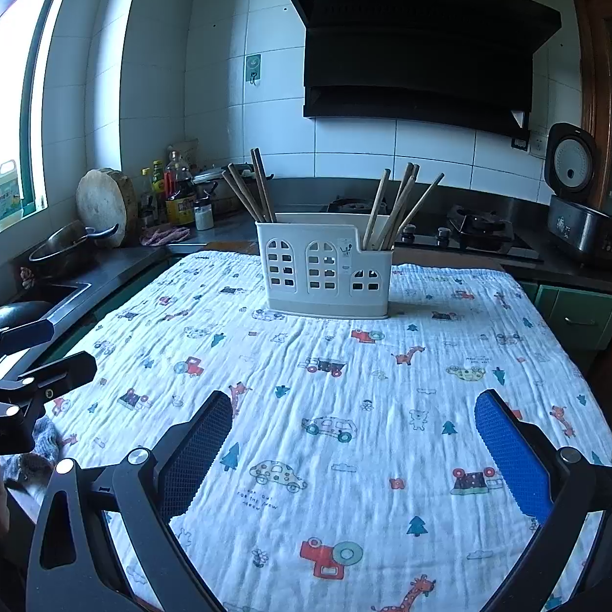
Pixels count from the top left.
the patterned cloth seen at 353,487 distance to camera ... 22.4 cm.
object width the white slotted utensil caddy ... 18.7 cm.
